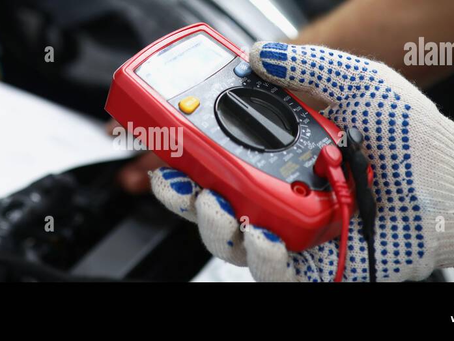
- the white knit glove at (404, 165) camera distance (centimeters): 51.2
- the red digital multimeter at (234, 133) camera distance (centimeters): 49.7
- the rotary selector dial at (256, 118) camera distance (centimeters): 50.5
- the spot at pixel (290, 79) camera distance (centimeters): 52.4
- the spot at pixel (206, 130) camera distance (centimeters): 49.5
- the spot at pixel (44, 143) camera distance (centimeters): 71.8
